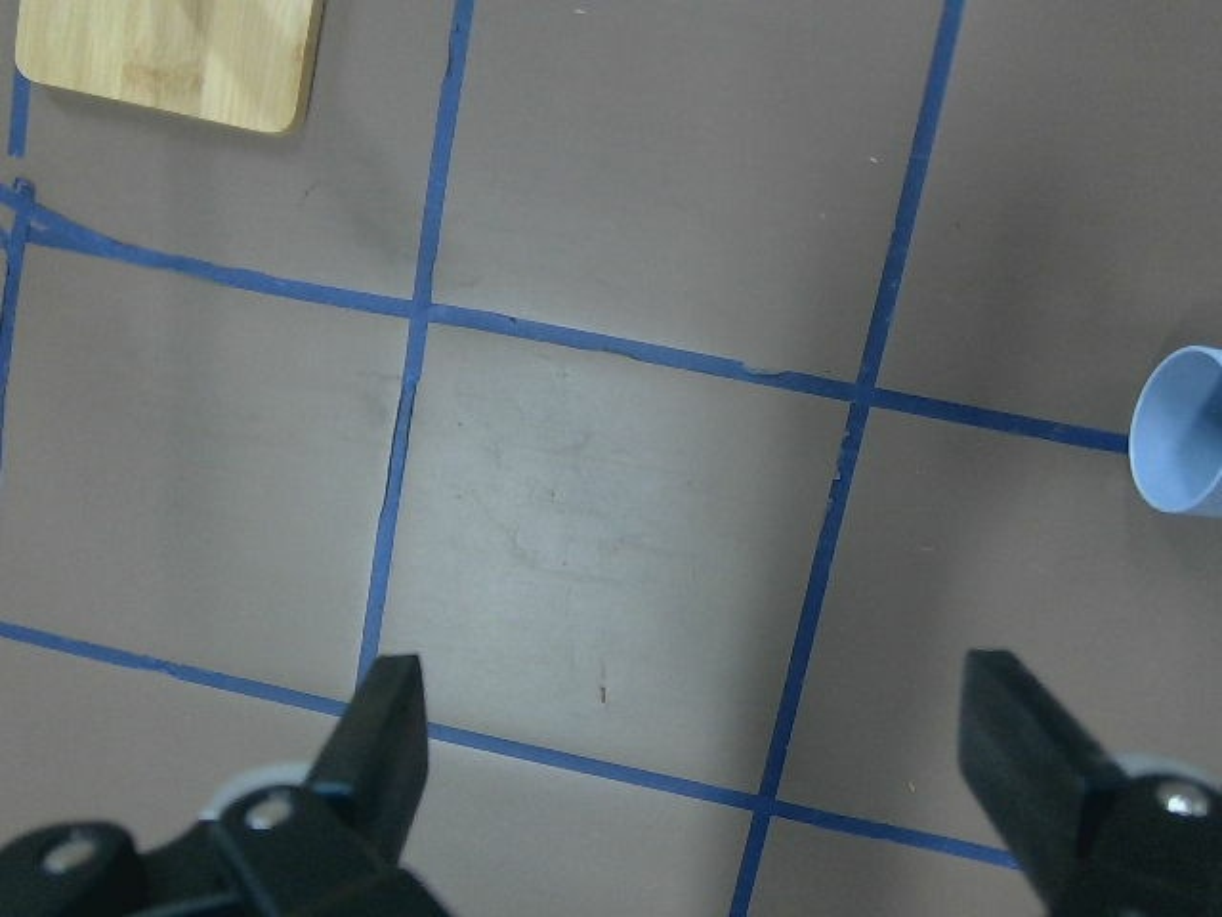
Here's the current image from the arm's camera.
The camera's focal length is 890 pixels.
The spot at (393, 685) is 36 cm above the table.
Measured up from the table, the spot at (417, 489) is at 0 cm.
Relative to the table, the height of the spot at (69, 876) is 41 cm.
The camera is 48 cm above the table.
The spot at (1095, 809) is 38 cm above the table.
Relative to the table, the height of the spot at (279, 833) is 40 cm.
